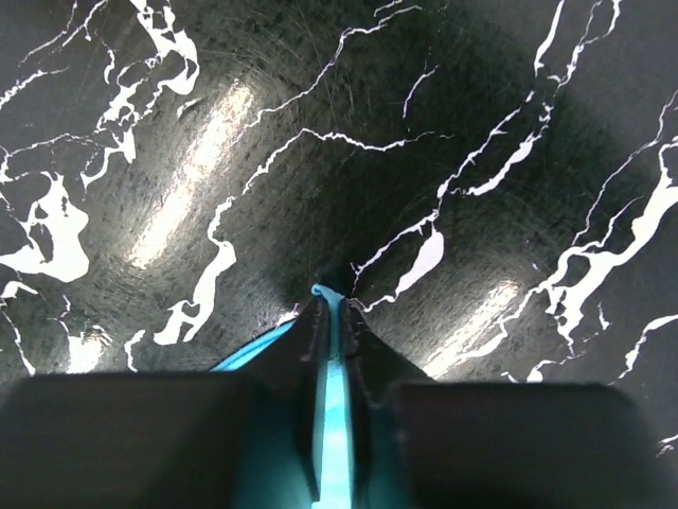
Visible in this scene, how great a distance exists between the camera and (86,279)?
5.92 inches

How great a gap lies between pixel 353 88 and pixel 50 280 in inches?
5.07

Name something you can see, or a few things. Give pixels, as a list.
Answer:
- turquoise t-shirt (335, 425)

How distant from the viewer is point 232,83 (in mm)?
126

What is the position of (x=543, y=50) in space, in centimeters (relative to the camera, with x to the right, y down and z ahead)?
(6.0, -6.1, 12.1)

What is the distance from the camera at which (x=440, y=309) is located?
0.499 ft

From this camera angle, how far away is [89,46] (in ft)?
0.402

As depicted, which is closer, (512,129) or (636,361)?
(512,129)

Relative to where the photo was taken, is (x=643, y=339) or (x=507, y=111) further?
(x=643, y=339)

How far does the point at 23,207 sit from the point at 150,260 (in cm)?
4.6

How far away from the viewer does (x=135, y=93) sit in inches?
5.00

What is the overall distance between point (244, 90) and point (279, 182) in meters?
0.030

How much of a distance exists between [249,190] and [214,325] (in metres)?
0.054

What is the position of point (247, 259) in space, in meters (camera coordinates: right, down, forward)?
(-0.033, 0.000, 0.146)

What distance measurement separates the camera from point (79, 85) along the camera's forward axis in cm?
12.6

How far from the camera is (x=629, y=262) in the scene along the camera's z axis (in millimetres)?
144

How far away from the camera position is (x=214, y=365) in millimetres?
163
